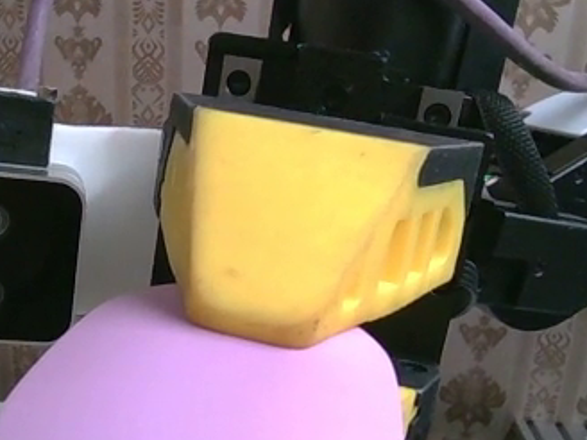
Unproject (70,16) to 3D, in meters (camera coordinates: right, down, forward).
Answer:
(-0.219, -0.199, 0.666)

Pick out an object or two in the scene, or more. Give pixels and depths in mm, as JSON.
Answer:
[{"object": "case", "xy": [187, 433], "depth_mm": 64}]

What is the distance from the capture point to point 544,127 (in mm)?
288

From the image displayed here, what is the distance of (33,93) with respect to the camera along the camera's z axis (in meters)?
0.166

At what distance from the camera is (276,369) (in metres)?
0.077

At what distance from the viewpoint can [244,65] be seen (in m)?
0.164

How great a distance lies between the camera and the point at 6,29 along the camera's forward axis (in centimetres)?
66.9

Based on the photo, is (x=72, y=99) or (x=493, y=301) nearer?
(x=493, y=301)

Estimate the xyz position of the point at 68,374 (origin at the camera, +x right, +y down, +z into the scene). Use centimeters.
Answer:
(-2.3, 1.6, 6.9)

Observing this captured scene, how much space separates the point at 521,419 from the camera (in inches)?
30.01

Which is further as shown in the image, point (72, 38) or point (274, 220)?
point (72, 38)

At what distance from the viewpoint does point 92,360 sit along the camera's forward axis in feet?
0.237

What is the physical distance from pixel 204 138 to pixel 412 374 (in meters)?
0.077

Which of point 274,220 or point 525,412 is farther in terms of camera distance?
point 525,412

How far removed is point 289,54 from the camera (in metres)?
0.162

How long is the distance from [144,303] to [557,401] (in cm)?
75.3

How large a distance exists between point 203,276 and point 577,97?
255mm

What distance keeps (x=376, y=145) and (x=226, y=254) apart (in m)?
0.028
